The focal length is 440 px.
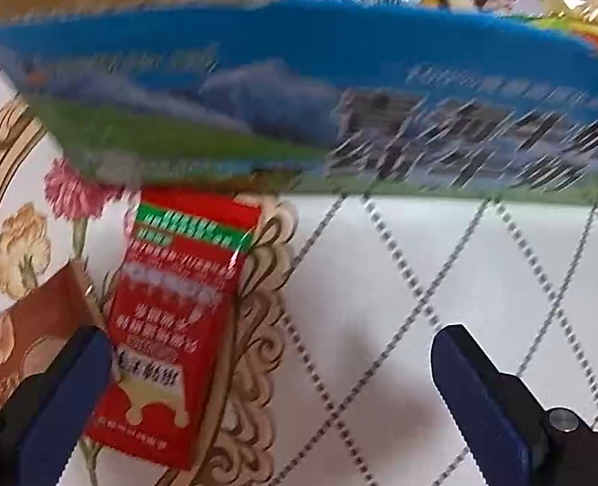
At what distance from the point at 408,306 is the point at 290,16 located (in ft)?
0.428

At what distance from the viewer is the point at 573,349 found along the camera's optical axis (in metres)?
0.168

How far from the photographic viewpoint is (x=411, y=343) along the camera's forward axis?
0.176 meters

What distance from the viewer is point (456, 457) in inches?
6.39

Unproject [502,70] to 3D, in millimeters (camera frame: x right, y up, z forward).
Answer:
(52, 42, 96)

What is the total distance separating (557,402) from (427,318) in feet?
0.250

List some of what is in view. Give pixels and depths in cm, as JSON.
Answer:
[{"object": "red packet", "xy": [174, 320], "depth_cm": 18.9}, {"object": "cardboard box", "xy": [409, 120], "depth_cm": 12.5}, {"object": "quilted cloth", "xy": [409, 363], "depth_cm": 17.4}]

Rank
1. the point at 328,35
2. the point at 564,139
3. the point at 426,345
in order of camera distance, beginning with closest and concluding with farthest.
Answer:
the point at 328,35 → the point at 564,139 → the point at 426,345

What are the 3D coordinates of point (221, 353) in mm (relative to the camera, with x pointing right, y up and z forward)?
(-33, -49, 186)

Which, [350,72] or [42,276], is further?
[42,276]

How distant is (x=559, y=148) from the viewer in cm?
13.3

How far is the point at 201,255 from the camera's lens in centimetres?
19.4

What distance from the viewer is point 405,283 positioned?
0.182 metres

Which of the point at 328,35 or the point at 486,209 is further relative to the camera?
the point at 486,209

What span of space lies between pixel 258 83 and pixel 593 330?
0.598 feet

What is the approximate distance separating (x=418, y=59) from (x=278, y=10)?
1.42 inches

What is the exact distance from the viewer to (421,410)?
16.9cm

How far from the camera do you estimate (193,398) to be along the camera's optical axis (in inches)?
7.19
